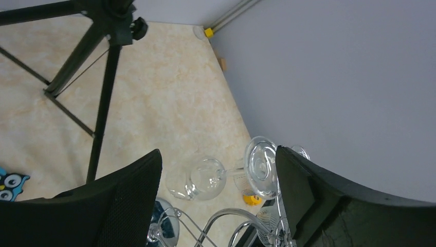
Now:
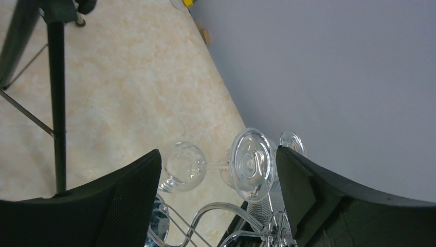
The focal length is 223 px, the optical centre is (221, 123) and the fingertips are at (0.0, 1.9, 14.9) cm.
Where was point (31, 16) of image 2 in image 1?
[95, 40]
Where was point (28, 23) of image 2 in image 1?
[90, 47]
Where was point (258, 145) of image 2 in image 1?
[270, 153]
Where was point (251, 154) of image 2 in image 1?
[262, 159]
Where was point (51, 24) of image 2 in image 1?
[112, 46]
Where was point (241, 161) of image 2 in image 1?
[254, 164]
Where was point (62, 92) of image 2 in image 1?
[109, 100]
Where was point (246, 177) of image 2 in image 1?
[260, 179]
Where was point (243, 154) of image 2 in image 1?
[255, 158]
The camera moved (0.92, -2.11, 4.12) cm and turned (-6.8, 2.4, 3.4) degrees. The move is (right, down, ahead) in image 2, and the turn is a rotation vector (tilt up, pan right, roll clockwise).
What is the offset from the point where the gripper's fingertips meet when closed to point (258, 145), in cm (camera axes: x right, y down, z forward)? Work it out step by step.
In image 1: (270, 153)
Lens distortion: small
Without the rotation = (270, 153) rotated by (6.8, -2.4, -3.4) degrees = (261, 124)
Disparity in y = 124 − 145 = -21 px
Pixels from centre = 124 − 123 = 1 px
Depth = (focal length × move down − pixels from centre × move ahead) / disparity = (223 × (-2.11) − 1 × 4.12) / (-21) = (-470.53 − 4.12) / (-21) = -474.65 / (-21) = 22.6 cm
Right of the camera = (x − centre x) × depth / focal length = (258 − 221) × 22.6 / 223 = 3.7 cm
Down from the camera = (y − centre y) × depth / focal length = (145 − 123) × 22.6 / 223 = 2.2 cm
Offset = (right, down, depth) − fingertips = (3.7, 2.2, 22.6) − (0.0, 1.9, 14.9) = (3.7, 0.3, 7.7) cm
Between the fingers? no
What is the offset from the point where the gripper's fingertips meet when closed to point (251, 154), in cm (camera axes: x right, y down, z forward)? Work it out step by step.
In image 1: (262, 159)
Lens distortion: small
Without the rotation = (262, 159) rotated by (6.8, -2.4, -3.4) degrees = (253, 130)
Disparity in y = 130 − 154 = -24 px
Pixels from centre = 130 − 123 = 7 px
Depth = (focal length × move down − pixels from centre × move ahead) / disparity = (223 × (-2.11) − 7 × 4.12) / (-24) = (-470.53 − 28.84) / (-24) = -499.37 / (-24) = 20.8 cm
Right of the camera = (x − centre x) × depth / focal length = (251 − 221) × 20.8 / 223 = 2.8 cm
Down from the camera = (y − centre y) × depth / focal length = (154 − 123) × 20.8 / 223 = 2.9 cm
Offset = (right, down, depth) − fingertips = (2.8, 2.9, 20.8) − (0.0, 1.9, 14.9) = (2.8, 1.0, 5.9) cm
Between the fingers? no
